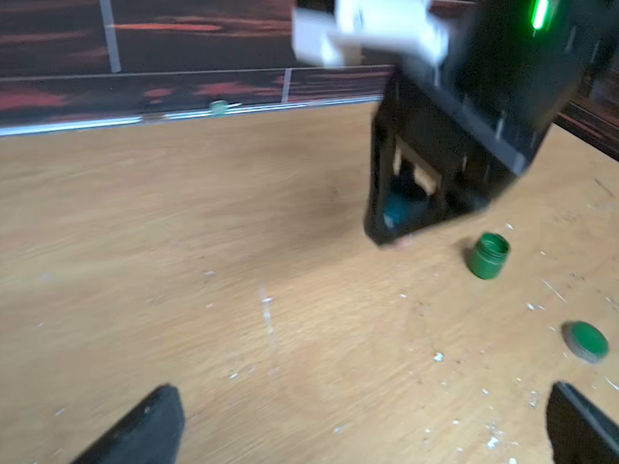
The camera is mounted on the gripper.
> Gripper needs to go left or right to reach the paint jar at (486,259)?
right
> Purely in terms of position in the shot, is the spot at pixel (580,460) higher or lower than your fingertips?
lower
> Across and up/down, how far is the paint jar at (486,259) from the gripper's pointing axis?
right 124 mm, down 131 mm
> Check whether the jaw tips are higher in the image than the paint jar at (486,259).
no
